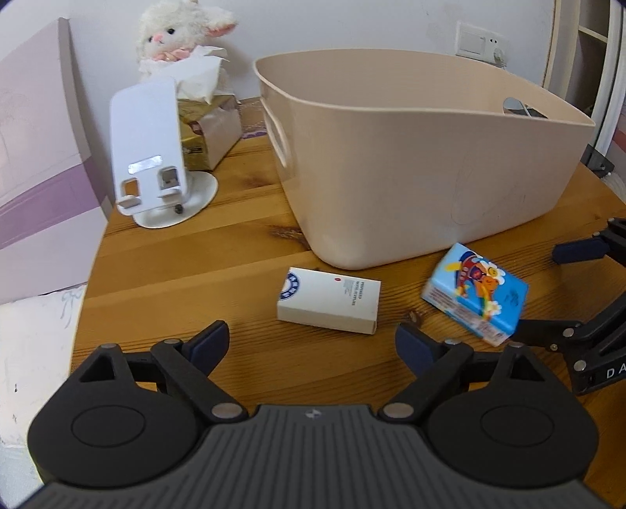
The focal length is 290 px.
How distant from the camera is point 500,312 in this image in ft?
0.487

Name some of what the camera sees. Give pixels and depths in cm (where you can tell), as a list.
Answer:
- white phone stand [150,153]: 20.5 cm
- gold tissue box [207,137]: 28.3 cm
- pink board [35,172]
- round wooden table [187,274]: 20.8 cm
- white box [330,300]: 17.0 cm
- white plush lamb [181,35]: 29.2 cm

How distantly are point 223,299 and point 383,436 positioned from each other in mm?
160

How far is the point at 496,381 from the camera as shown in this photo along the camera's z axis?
64 mm

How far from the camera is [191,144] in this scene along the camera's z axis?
279mm

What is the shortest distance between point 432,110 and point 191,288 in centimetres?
18.8

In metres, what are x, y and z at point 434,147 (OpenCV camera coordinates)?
(0.056, -0.050, 0.122)

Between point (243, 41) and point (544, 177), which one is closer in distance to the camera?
point (544, 177)

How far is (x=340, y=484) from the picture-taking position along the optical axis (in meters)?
0.039

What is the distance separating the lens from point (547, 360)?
0.141 meters

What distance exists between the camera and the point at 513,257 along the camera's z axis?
204mm

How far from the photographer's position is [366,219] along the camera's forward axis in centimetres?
15.4

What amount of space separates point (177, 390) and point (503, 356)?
0.335 ft

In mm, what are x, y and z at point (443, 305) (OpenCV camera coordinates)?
(82, 32, 171)

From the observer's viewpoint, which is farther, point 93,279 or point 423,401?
point 93,279

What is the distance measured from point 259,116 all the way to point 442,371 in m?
0.444

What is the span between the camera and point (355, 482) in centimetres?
3.9

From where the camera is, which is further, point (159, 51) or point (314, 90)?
point (159, 51)
